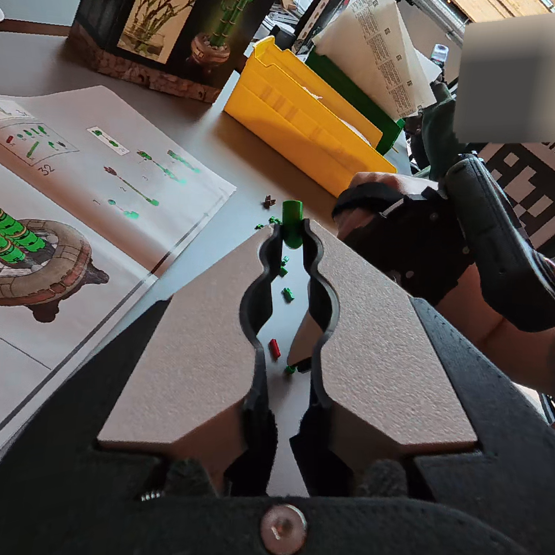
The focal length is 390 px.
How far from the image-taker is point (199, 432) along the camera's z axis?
68 millimetres

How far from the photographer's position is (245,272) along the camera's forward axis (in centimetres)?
10.6

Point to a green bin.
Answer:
[353,99]

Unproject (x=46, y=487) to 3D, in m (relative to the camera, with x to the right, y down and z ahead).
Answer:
(-0.035, 0.031, 0.062)

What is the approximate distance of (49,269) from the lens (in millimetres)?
233

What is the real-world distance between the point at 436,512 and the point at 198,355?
5.0 centimetres

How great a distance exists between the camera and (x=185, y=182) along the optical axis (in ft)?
1.28

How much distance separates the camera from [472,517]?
0.179ft

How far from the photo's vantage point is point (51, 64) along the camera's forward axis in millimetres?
375

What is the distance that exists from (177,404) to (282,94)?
560mm

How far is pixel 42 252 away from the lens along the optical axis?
0.776 ft

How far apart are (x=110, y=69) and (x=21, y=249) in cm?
29.4

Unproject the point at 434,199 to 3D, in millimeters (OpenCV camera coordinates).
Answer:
(98, -50, 232)

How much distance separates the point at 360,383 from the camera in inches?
2.93
